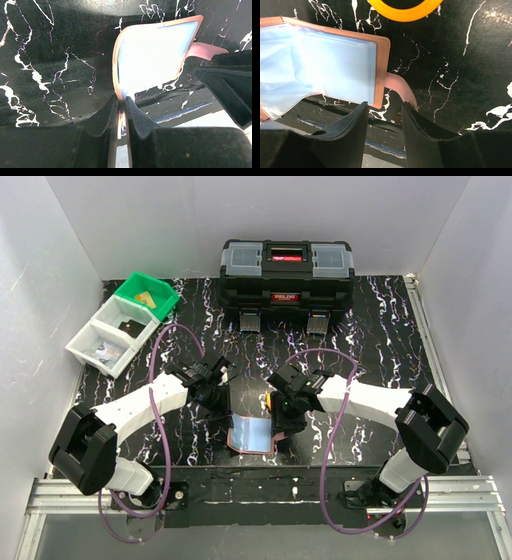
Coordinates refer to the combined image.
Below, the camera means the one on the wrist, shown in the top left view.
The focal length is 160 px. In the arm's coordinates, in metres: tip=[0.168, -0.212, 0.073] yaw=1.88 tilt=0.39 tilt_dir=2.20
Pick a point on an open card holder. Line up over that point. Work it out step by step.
Open card holder: pixel (155, 55)
Spot straight below the gripper: (103, 63)
Offset right in the image ≈ 0.062 m
Offset up in the image ≈ 0.003 m
Image right, in the arm's axes = (cos(yaw), sin(yaw)) = (cos(1.88), sin(1.88)) = (-0.304, 0.953)
Image up, in the arm's axes = (-sin(yaw), cos(yaw)) = (-0.953, -0.304)
Move = offset right · image right + offset up · image up = 0.062 · (-0.304, 0.953) + 0.003 · (-0.953, -0.304) = (-0.022, 0.058) m
Goal = tip + move = (0.168, -0.212) + (-0.022, 0.058) = (0.146, -0.154) m
Length of the move = √((-0.022)² + 0.058²) = 0.062 m
Already lined up (within 0.02 m)? 0.062 ≥ 0.02, so no
